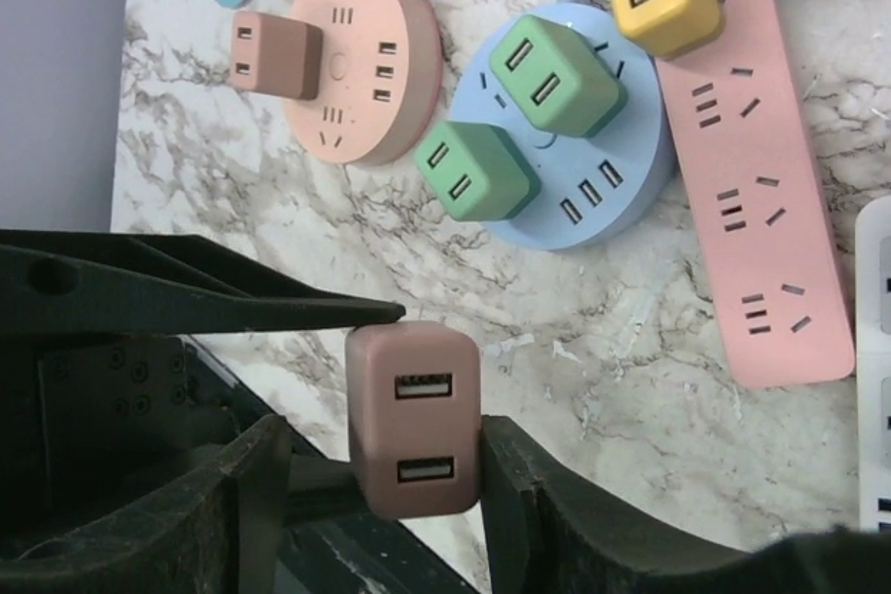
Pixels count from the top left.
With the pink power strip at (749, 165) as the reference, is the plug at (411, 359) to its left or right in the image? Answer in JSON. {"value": "left"}
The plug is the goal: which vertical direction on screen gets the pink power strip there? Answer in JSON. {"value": "down"}
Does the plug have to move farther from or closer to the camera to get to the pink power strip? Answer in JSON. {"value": "farther"}
